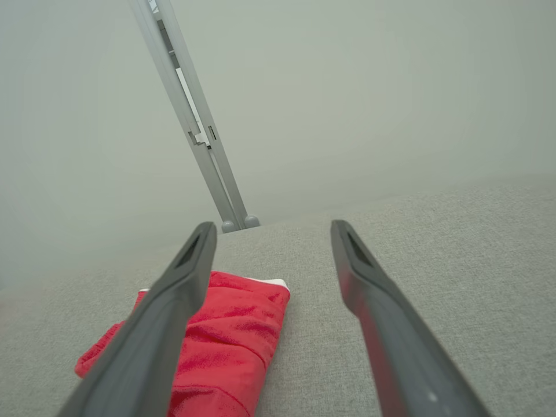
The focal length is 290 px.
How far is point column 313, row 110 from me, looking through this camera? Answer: 0.662 metres
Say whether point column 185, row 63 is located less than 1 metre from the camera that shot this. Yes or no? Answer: yes
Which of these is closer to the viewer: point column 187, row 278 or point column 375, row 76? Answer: point column 187, row 278
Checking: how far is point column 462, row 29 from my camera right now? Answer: 0.585 metres
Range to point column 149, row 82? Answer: 0.644 metres
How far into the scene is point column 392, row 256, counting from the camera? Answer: 0.316 metres
